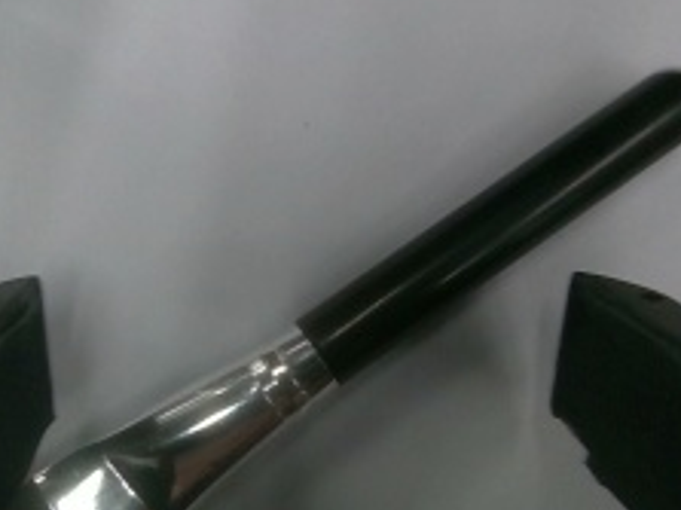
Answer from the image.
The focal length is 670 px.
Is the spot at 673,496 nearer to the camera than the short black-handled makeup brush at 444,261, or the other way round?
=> The spot at 673,496.
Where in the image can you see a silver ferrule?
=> 203,432
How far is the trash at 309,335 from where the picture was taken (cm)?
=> I don't see any trash in this image.
